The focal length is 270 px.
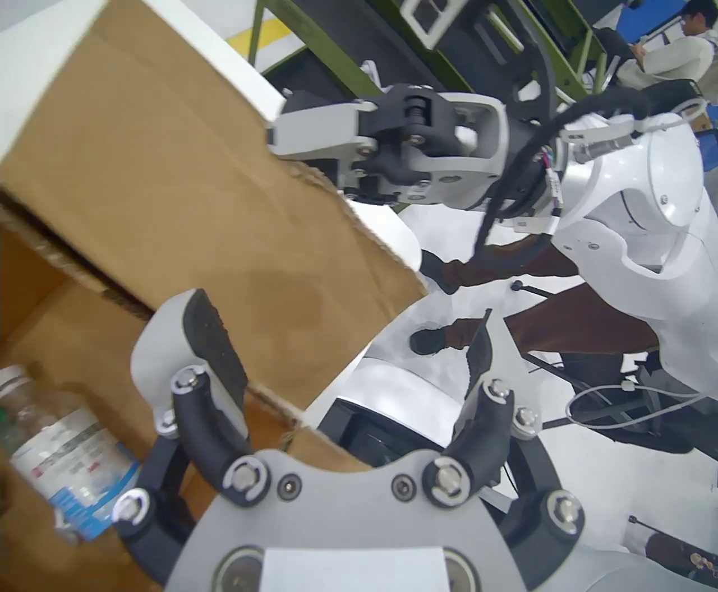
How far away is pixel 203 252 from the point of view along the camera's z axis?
0.461ft

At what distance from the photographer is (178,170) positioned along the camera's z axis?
5.05 inches

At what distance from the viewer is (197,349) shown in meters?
0.085

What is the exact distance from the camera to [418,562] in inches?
1.95

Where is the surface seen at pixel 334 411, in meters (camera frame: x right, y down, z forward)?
(-0.043, 0.310, 0.735)

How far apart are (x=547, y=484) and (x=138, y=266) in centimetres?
18.8

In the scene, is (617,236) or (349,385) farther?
(349,385)

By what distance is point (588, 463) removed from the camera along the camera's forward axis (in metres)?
1.612

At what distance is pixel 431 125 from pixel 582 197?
11.2 centimetres

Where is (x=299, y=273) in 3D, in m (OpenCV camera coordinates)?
(-0.029, -0.015, 0.154)

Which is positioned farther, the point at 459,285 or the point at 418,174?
the point at 459,285

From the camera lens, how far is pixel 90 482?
190mm

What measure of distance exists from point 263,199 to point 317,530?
0.452 ft

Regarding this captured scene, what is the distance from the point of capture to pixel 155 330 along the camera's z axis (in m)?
0.084

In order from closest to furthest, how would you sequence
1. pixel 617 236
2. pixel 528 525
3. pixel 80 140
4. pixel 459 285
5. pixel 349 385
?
pixel 528 525 → pixel 80 140 → pixel 617 236 → pixel 349 385 → pixel 459 285

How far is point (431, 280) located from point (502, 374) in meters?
1.236

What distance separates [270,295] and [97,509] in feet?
0.744

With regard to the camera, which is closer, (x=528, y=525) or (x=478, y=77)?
(x=528, y=525)

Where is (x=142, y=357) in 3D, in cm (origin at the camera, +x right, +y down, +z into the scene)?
(-6.3, 1.8, 8.0)

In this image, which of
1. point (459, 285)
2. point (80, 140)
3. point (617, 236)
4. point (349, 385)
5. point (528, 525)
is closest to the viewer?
point (528, 525)

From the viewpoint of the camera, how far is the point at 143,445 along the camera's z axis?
26.1cm

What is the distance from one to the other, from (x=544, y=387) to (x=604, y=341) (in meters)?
1.139

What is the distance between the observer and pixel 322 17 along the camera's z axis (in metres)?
0.651
